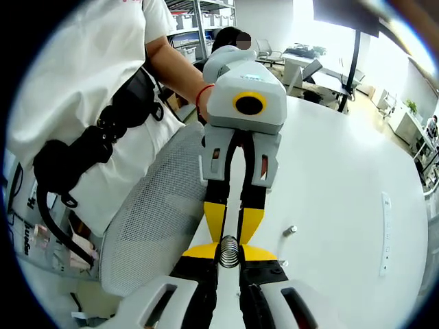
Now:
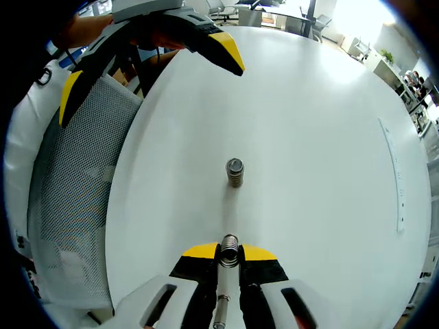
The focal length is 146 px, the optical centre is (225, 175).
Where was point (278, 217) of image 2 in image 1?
[302, 253]
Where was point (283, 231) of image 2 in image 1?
[303, 261]
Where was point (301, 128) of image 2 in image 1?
[323, 207]
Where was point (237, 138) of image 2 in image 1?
[289, 209]
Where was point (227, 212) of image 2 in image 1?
[278, 248]
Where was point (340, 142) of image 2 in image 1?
[344, 215]
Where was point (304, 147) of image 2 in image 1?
[322, 218]
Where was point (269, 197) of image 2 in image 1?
[299, 243]
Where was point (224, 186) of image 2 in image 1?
[279, 234]
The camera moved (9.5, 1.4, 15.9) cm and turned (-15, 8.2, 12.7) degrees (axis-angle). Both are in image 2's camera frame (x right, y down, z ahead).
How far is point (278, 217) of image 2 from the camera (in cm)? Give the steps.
In image 1: (302, 253)
Lens distortion: too large to triangulate
Estimated depth ≈ 15.9 cm
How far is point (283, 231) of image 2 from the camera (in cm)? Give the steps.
In image 1: (303, 261)
Lens distortion: too large to triangulate
Estimated depth ≈ 15.4 cm
